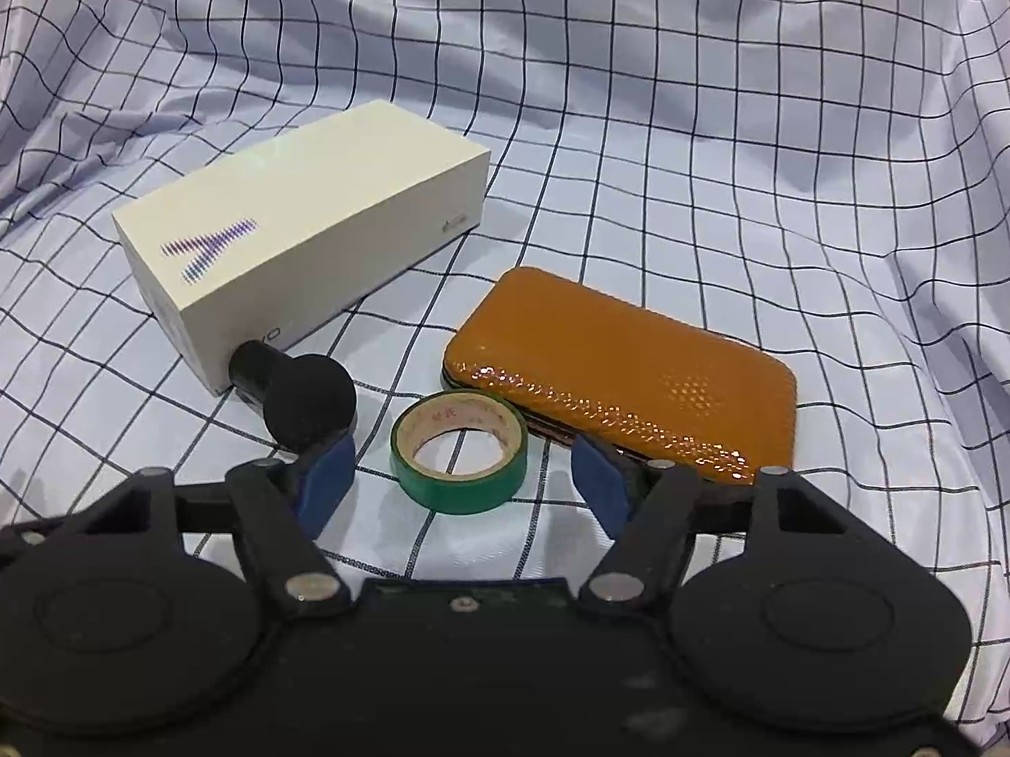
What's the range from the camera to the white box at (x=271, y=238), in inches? Around 8.0 in
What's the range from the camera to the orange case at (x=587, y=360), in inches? Around 8.3 in
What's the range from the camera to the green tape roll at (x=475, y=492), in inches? Around 6.6 in
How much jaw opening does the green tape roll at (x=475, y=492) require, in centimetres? Around 4.7 cm
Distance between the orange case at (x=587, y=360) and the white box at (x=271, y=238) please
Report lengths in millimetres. Around 141 mm
